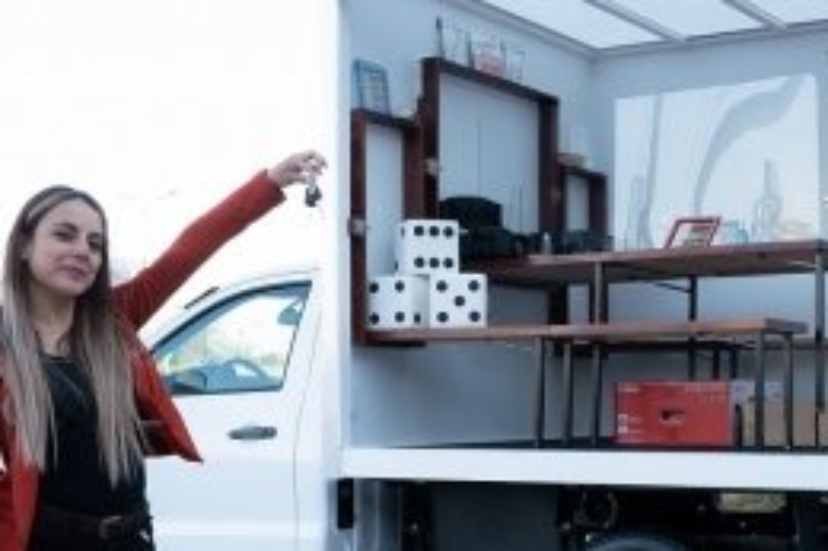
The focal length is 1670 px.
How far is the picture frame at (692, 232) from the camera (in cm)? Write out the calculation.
Edge pixels: (667, 233), (720, 229)
Actual size ≈ 23.9 cm
Size in pixels = sqrt((720 - 667)^2 + (233 - 229)^2) = 53 px
Distance from the camera = focal length * actual size / size in pixels = 1670 * 23.9 / 53 = 753.1 cm
